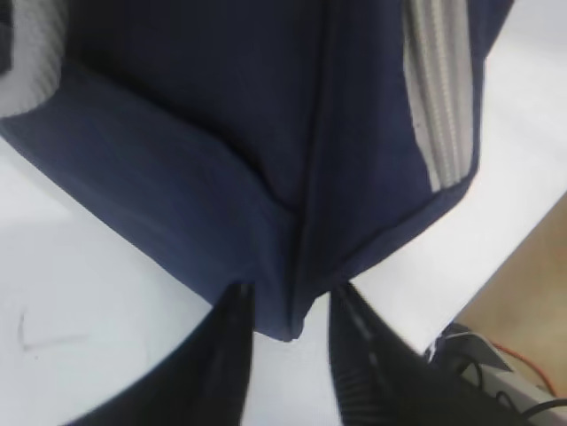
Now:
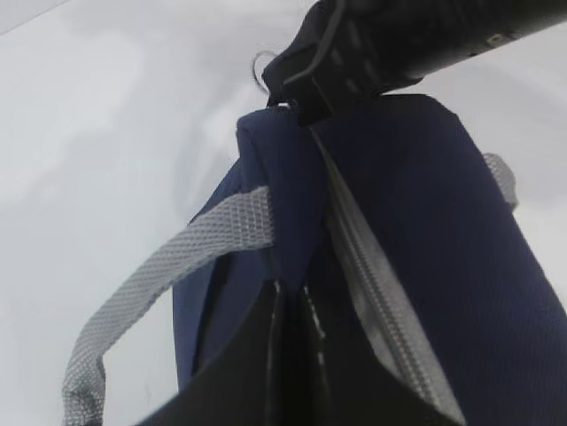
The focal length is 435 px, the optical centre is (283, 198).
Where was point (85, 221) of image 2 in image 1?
out of view
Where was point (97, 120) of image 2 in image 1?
out of view
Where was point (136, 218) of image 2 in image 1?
out of view
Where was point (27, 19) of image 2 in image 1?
out of view
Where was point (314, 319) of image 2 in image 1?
on the gripper
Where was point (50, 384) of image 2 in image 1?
out of view
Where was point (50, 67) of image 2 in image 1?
out of view
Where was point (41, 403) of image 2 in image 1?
out of view
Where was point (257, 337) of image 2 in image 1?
on the gripper
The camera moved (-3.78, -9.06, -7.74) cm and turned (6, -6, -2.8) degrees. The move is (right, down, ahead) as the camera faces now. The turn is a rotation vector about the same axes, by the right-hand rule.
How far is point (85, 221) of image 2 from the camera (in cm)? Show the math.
Same point in image 1: out of view, so can't triangulate
Depth ~ 37.4 cm
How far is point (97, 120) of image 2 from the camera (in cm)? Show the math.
Same point in image 1: out of view, so can't triangulate
Depth ~ 41.0 cm
